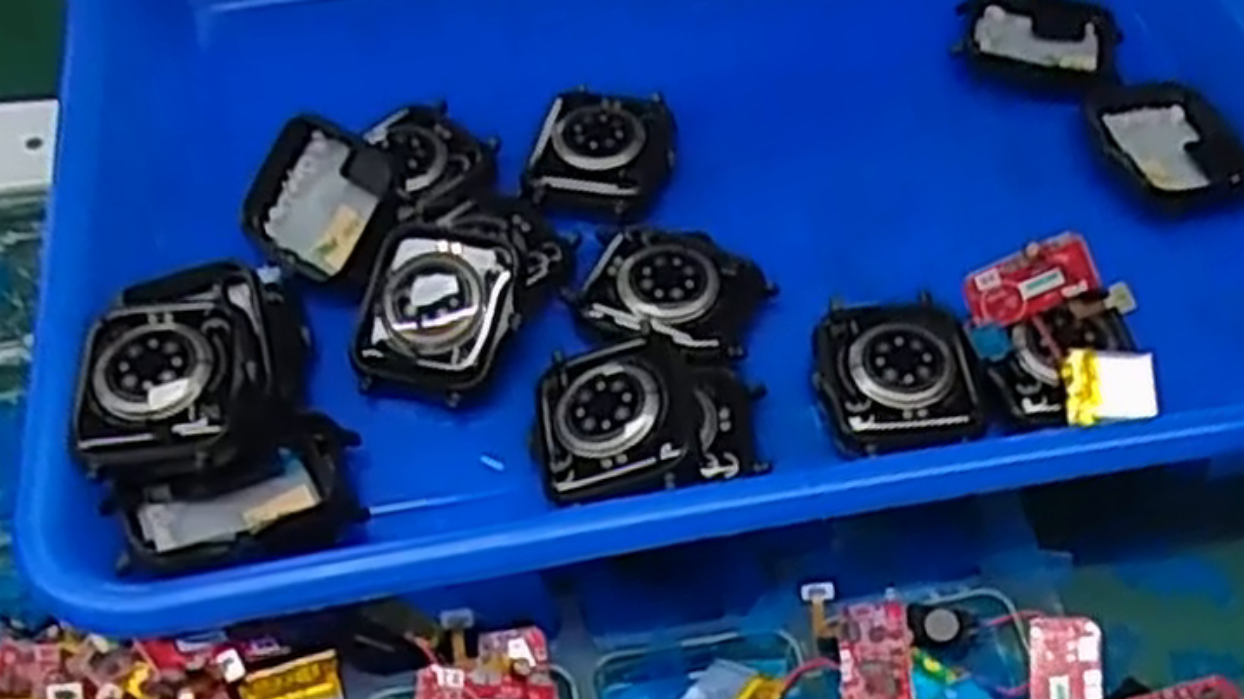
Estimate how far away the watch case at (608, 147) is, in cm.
34.2
